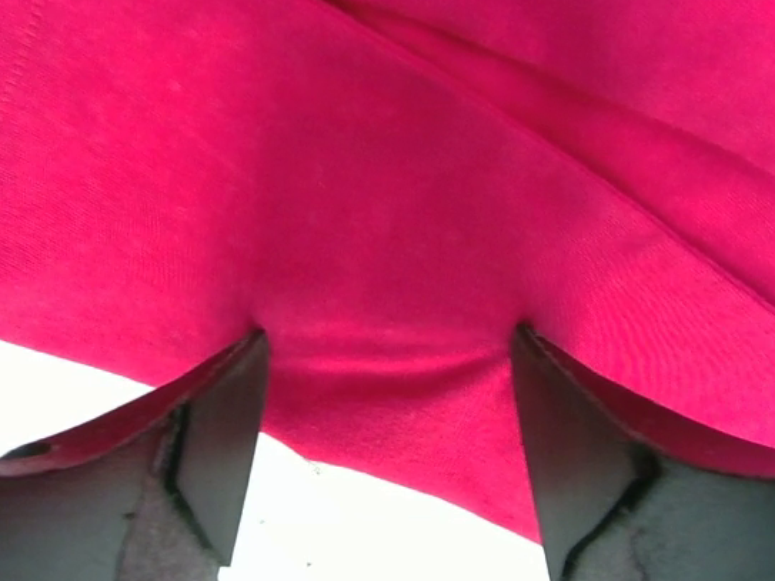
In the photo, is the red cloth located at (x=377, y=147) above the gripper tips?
Yes.
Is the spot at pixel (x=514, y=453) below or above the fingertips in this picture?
In the picture, the spot at pixel (x=514, y=453) is below the fingertips.
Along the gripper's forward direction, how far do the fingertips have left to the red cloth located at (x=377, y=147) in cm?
2.2 cm along the approach axis.
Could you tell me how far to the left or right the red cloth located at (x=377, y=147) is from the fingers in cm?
That's 0.2 cm to the left.
